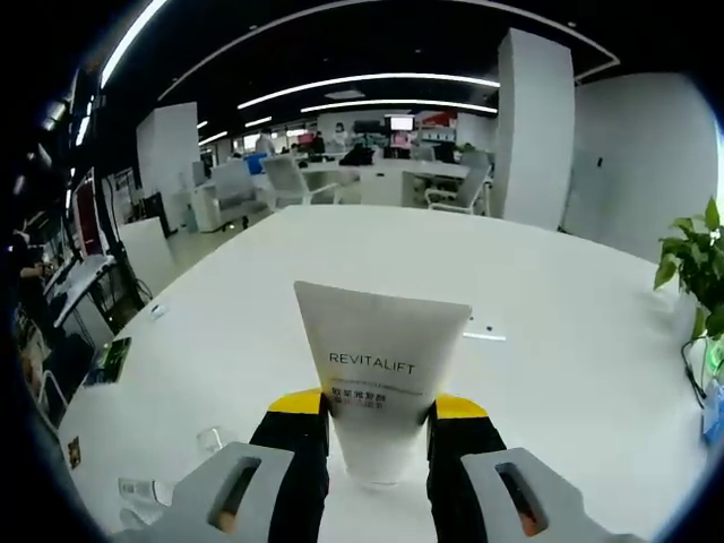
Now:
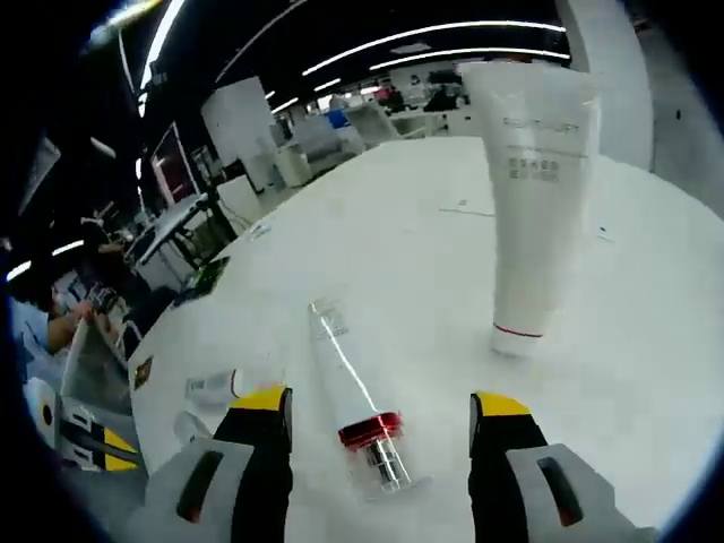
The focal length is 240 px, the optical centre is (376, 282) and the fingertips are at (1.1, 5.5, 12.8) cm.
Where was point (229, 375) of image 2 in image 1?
[150, 485]
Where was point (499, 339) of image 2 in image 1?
[362, 481]
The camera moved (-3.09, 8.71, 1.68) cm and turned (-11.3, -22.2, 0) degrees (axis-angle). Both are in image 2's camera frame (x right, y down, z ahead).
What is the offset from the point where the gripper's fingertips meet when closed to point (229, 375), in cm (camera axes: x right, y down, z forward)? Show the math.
Match in image 1: (150, 485)
Lens distortion: too large to triangulate
Depth: about 17.3 cm
Right of the camera: about -13.1 cm
Down from the camera: about 8.2 cm
From the fingertips = (right, down, depth) - fingertips = (-13.1, 8.2, 17.3) - (1.1, 5.5, 12.8) = (-14.2, 2.7, 4.5) cm
Would closing now pinch that exact spot? no
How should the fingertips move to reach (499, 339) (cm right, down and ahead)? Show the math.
Match in image 1: (362, 481)
Lens distortion: too large to triangulate
Depth: about 14.8 cm
Right of the camera: about 8.5 cm
Down from the camera: about 4.0 cm
From the fingertips = (right, down, depth) - fingertips = (8.5, 4.0, 14.8) - (1.1, 5.5, 12.8) = (7.4, -1.5, 2.0) cm
Would closing now pinch that exact spot? no
